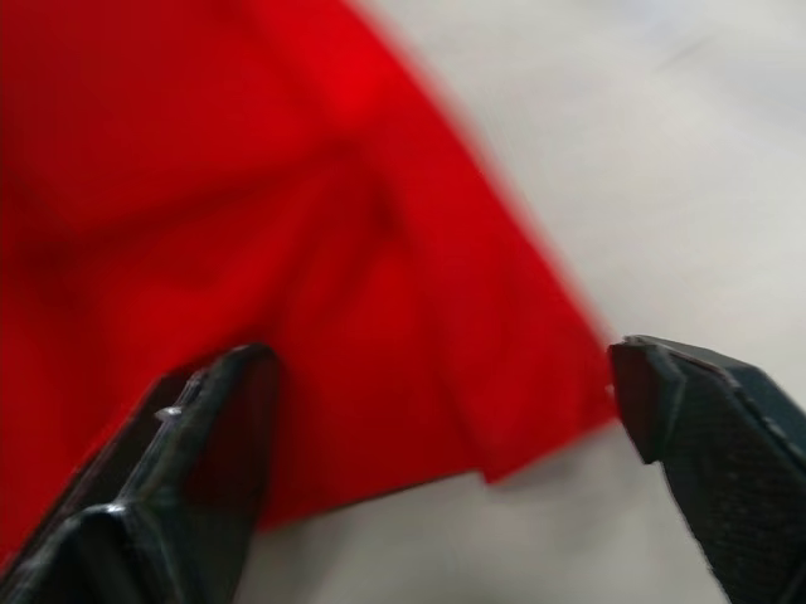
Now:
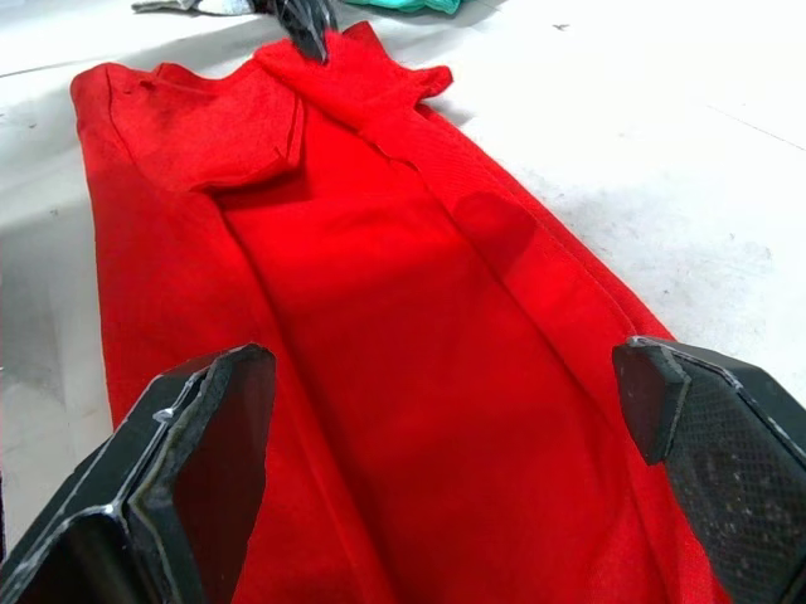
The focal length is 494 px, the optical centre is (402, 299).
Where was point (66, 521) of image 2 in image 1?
on the gripper
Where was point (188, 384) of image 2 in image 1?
on the gripper
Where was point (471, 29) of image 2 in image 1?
out of view
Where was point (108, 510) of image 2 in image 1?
on the gripper
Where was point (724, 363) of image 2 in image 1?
on the gripper
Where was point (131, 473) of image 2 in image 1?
on the gripper
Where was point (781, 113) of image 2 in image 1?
out of view
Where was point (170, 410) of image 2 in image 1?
on the gripper
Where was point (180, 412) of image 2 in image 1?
on the gripper
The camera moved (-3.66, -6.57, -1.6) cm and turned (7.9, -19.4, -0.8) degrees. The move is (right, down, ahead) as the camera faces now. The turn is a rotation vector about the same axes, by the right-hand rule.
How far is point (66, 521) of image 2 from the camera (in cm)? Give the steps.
Same point in image 1: it moves with the camera, so can't triangulate
Depth by eye ≈ 5.4 cm
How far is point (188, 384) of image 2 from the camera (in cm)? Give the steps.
Same point in image 1: it moves with the camera, so can't triangulate
Depth by eye ≈ 7.2 cm
